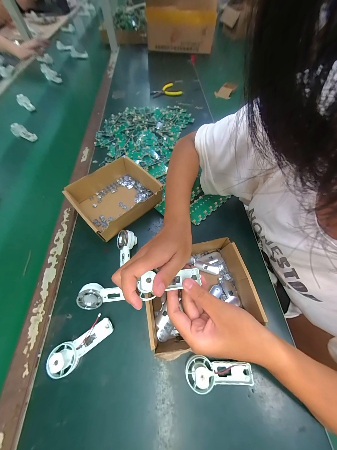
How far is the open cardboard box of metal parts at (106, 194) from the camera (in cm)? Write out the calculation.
Edges: (82, 218), (145, 171)
Physical size ≈ 17.8 cm
Apparent size = √((145 - 82)² + (218 - 171)²) = 79 px
Focal length ≈ 150 px
Distance = focal length · physical size / apparent size = 150 · 17.8 / 79 = 33.8 cm
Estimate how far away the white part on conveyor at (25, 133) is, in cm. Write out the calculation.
Edges: (10, 124), (35, 141)
Physical size ≈ 9.6 cm
Apparent size = √((35 - 10)² + (141 - 124)²) = 30 px
Distance = focal length · physical size / apparent size = 150 · 9.6 / 30 = 48.0 cm
